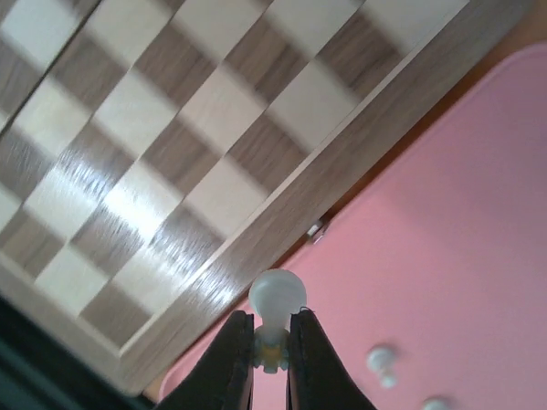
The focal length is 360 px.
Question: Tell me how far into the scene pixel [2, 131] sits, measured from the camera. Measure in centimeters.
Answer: ~17.5 centimeters

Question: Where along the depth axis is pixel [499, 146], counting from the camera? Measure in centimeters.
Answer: ~18.7 centimeters

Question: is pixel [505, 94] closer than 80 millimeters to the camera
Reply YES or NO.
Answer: NO

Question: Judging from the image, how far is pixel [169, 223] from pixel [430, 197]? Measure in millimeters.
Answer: ~140 millimeters

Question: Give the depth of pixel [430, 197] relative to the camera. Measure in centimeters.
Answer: ~19.4 centimeters

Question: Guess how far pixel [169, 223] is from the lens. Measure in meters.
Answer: ~0.182 meters

